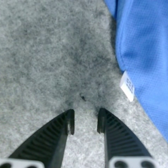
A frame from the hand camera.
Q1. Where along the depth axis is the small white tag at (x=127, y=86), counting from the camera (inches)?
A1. 4.3 inches

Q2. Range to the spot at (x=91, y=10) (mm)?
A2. 116 millimeters

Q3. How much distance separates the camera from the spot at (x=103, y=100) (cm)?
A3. 12.1 centimeters

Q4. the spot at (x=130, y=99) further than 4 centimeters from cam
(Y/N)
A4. Y

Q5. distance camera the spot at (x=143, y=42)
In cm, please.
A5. 11.4 centimeters

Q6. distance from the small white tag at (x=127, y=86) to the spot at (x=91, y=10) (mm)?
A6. 61 millimeters

